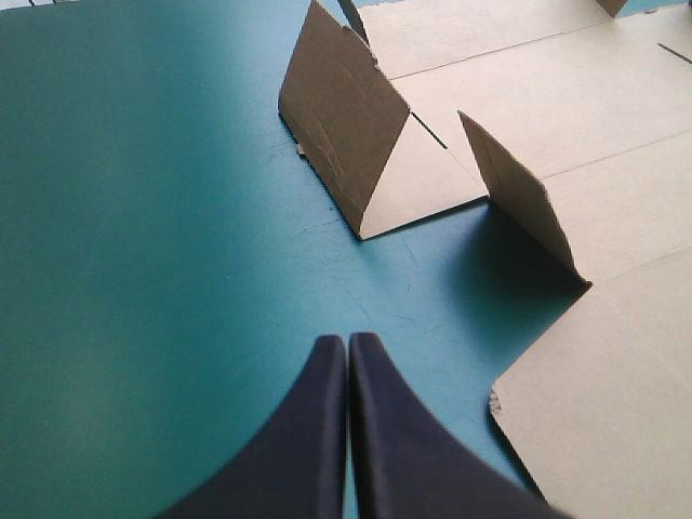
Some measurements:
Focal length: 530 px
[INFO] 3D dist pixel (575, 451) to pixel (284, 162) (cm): 27.6
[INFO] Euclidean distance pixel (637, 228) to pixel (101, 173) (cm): 38.7
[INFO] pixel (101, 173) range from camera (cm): 41.8
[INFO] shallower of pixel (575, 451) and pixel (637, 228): pixel (575, 451)
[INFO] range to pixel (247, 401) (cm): 27.9
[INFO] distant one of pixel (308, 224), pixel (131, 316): pixel (308, 224)
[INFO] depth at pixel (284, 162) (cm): 41.9
